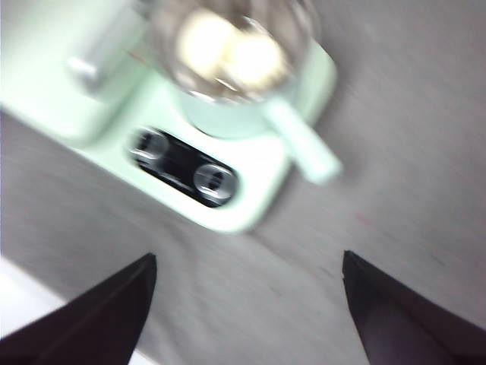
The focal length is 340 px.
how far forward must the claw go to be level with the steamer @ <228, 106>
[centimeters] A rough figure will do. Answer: 21 centimetres.
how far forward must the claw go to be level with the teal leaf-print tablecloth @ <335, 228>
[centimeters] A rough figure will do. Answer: I'd need a view that shows the teal leaf-print tablecloth, and this one doesn't.
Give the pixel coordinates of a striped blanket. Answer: This photo doesn't show any striped blanket.
